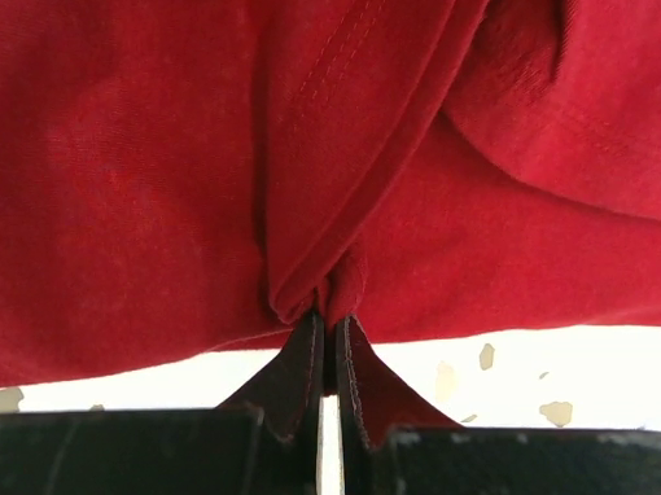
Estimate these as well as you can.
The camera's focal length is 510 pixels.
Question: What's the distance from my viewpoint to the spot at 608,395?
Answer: Around 0.244 meters.

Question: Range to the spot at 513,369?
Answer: Around 0.219 meters.

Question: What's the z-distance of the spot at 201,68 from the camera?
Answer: Around 0.130 meters.

